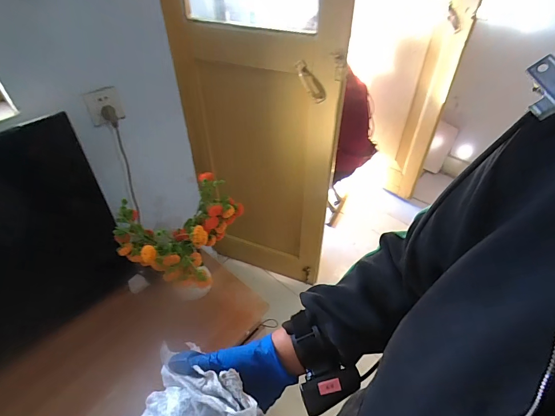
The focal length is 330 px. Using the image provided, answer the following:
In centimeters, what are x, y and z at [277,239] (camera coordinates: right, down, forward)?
(-0.1, 14.6, 154.5)

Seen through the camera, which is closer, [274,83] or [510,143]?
[510,143]

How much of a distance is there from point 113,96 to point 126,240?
16.01 inches

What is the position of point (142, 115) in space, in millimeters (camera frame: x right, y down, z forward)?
(-479, -327, 1168)

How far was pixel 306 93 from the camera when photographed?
0.964m

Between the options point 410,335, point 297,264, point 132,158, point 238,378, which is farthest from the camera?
point 297,264

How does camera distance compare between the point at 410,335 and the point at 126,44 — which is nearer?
the point at 410,335

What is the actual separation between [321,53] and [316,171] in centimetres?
46.4

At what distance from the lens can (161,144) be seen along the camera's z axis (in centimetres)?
124.0

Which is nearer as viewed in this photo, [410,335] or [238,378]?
[410,335]

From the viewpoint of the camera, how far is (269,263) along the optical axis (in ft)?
5.420

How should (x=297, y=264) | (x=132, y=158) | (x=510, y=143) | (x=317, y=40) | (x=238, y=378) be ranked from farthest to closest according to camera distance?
(x=297, y=264) → (x=132, y=158) → (x=317, y=40) → (x=238, y=378) → (x=510, y=143)

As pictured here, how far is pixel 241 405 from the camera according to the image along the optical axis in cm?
35.3

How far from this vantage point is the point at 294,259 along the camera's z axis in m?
1.560

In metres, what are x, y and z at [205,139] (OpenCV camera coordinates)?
(-0.298, -0.284, 1.360)

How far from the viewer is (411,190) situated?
85.52 inches

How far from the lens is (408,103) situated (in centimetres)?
186.4

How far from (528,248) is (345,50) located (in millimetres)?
791

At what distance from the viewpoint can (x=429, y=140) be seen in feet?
6.132

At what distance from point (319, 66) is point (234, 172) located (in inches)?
28.25

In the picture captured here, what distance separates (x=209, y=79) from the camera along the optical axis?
42.01 inches

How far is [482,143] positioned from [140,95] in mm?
2097

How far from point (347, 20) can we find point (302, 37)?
117 millimetres
